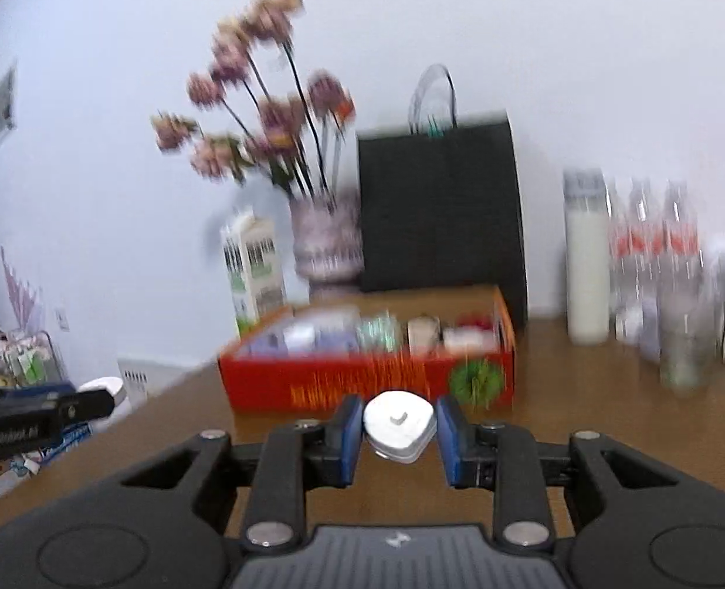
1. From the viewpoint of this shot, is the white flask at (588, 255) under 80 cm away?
yes
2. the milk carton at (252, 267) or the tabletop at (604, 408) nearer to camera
The tabletop is closer.
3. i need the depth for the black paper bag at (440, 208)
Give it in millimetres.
About 639 mm from the camera.
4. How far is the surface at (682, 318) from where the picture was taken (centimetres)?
Roughly 35.7 cm from the viewpoint.
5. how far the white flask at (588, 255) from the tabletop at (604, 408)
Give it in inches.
About 9.1 in.
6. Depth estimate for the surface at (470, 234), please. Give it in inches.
24.6 in, roughly.
